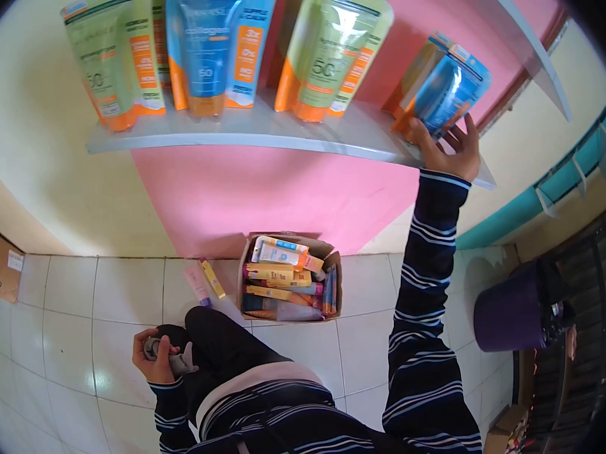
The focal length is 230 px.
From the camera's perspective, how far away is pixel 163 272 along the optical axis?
0.695m

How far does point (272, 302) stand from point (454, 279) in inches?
39.73

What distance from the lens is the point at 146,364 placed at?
0.780ft

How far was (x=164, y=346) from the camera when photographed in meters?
0.275

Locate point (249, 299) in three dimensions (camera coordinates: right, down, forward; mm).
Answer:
(-168, 230, 695)

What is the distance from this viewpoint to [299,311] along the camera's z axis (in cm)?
63.6

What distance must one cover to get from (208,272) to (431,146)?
705mm

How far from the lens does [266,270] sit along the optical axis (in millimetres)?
641

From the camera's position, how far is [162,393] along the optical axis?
235mm

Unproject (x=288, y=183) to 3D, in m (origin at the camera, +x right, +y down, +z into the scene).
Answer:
(-0.028, -0.087, 0.461)

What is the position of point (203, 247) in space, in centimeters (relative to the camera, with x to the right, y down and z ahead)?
(-31.9, 6.5, 70.0)

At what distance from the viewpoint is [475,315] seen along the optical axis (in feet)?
3.100

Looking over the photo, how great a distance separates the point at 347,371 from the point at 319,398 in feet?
1.432

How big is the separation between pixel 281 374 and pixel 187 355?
197 mm

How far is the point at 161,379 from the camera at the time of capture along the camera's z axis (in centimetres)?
23.8

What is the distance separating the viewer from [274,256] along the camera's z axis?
64.3cm
